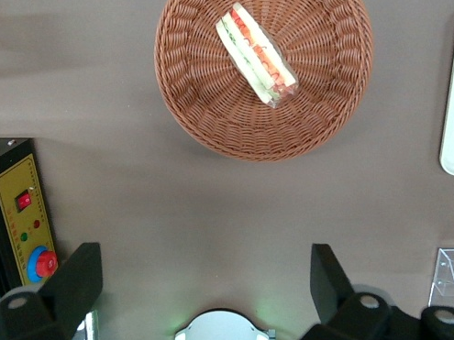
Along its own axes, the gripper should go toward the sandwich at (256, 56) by 39 millimetres right and 102 millimetres up.
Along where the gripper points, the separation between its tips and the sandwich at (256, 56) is 293 millimetres.
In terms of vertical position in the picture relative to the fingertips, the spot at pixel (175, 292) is further down.
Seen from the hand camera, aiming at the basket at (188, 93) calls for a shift up.
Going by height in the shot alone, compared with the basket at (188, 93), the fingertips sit lower.
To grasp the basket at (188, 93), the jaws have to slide left.
